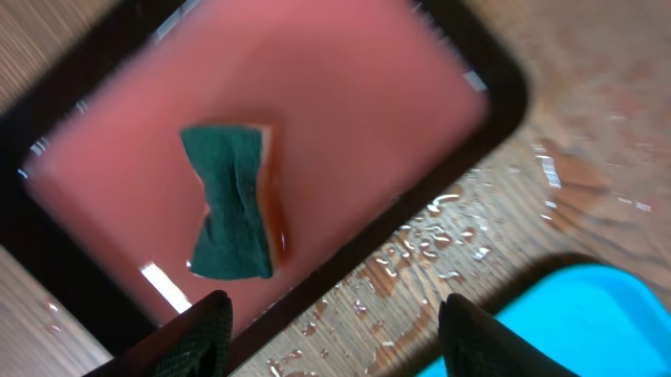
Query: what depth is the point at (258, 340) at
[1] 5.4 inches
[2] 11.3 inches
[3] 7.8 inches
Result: [3]
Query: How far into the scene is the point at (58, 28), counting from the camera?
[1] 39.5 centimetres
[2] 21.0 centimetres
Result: [2]
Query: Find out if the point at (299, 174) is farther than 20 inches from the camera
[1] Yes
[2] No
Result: [2]
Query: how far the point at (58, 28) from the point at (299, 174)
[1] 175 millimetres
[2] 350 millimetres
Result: [1]
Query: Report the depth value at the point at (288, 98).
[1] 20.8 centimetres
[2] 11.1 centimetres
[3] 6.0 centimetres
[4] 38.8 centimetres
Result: [1]
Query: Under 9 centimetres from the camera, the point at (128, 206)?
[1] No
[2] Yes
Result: [1]
